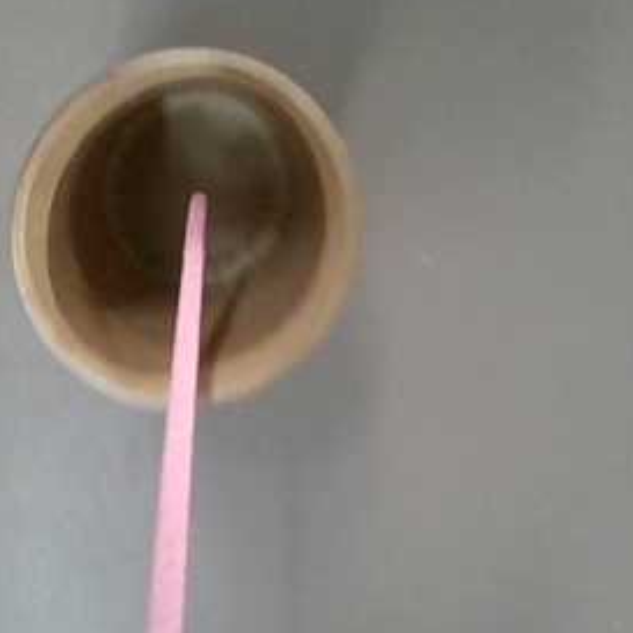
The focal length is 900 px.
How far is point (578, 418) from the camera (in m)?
0.35
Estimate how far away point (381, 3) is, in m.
0.30
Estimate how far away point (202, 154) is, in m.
0.31
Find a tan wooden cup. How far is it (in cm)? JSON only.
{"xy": [179, 124], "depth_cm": 30.6}
